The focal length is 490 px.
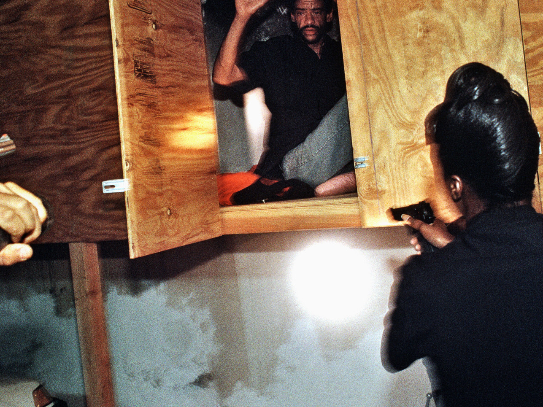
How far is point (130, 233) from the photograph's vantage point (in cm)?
196

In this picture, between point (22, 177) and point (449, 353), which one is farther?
point (22, 177)

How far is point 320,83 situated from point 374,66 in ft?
2.90

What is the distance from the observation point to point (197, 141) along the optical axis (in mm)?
2403

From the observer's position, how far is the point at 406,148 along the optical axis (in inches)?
79.4

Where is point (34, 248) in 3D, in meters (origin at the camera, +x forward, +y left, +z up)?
(4.41, 2.05, -0.38)

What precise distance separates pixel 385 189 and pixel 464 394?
0.95 meters

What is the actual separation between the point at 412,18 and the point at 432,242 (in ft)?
3.02

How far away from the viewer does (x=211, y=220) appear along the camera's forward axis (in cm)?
250

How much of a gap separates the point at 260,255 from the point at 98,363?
1.20 m

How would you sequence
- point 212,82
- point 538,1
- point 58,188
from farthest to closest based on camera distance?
point 212,82, point 58,188, point 538,1

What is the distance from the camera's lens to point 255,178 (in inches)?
117

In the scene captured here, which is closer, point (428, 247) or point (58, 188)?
point (428, 247)

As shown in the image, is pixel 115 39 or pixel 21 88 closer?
pixel 115 39

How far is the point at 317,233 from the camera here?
127 inches

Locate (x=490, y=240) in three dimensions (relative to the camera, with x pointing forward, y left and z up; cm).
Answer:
(135, -62, -10)

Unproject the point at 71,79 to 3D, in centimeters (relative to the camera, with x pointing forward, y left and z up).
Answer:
(250, 101, 63)

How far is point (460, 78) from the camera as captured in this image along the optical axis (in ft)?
5.92

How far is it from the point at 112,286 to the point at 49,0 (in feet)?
7.87

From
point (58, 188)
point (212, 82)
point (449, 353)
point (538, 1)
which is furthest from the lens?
point (212, 82)

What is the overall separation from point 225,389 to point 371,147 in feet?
7.88

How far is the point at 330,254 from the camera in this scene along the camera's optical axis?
10.6 ft

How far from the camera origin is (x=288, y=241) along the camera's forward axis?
3.34 m
